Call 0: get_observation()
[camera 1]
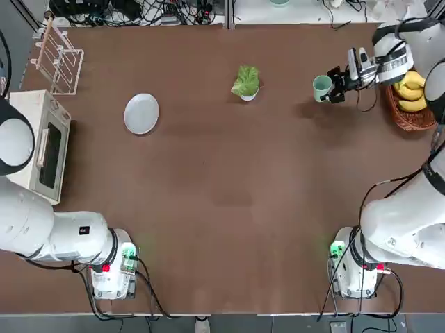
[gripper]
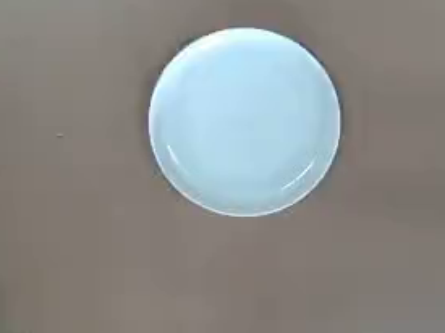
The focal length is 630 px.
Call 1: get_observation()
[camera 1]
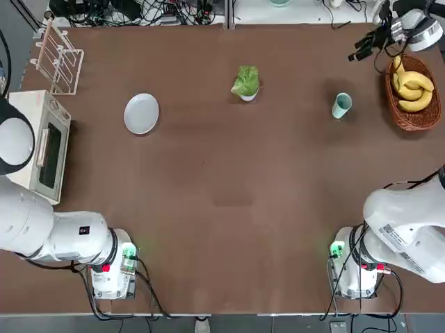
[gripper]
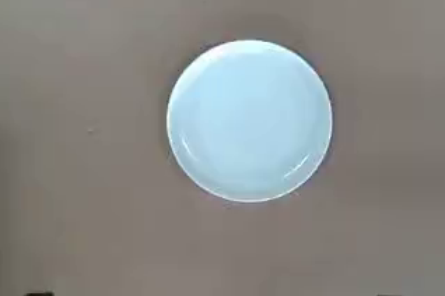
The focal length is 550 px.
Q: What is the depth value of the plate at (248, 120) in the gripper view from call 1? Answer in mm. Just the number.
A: 620
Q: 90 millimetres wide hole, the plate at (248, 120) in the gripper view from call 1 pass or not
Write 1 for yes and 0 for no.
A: 0
